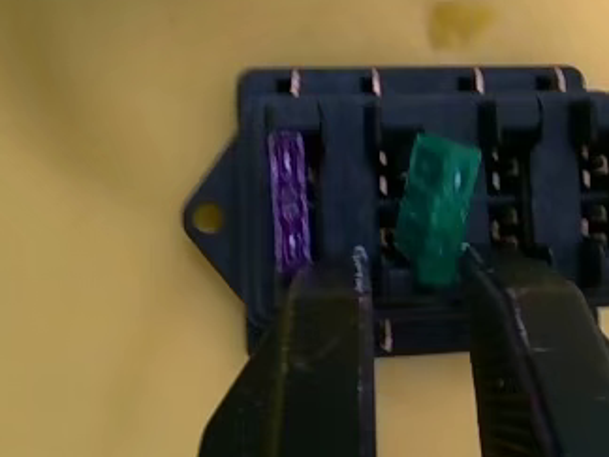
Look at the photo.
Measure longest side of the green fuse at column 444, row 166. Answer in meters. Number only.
0.022
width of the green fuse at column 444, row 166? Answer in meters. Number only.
0.010
